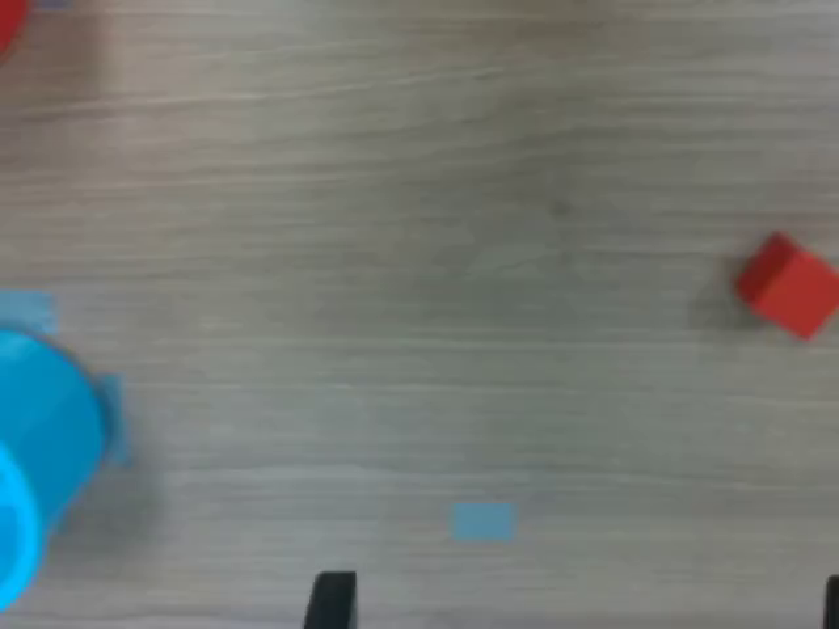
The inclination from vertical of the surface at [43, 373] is 4°.
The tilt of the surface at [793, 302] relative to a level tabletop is 0°.
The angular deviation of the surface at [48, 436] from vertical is 7°.
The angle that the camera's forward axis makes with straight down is 21°.
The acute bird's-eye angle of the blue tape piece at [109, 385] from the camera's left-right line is 89°.
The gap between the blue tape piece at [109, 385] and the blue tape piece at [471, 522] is 14.3 centimetres.
